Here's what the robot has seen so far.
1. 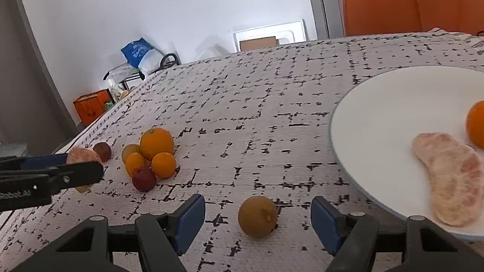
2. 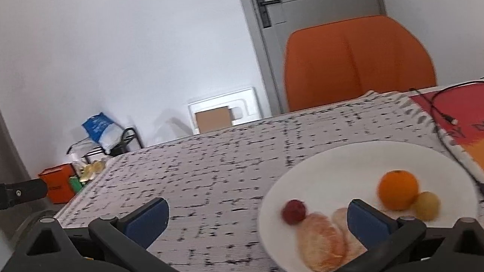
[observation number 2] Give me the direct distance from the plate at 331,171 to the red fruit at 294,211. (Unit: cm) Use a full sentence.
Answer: The actual distance between the plate at 331,171 and the red fruit at 294,211 is close to 7.6 cm.
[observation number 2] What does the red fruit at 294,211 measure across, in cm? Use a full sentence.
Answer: The estimated width of the red fruit at 294,211 is 2.4 cm.
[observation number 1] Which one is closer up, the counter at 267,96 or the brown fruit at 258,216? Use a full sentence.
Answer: Checking the counter at 267,96 against the brown fruit at 258,216, the one with less depth is the brown fruit.
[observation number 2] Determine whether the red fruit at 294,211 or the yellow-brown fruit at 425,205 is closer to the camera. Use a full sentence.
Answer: Between the red fruit at 294,211 and the yellow-brown fruit at 425,205, the lens is nearest to the yellow-brown fruit.
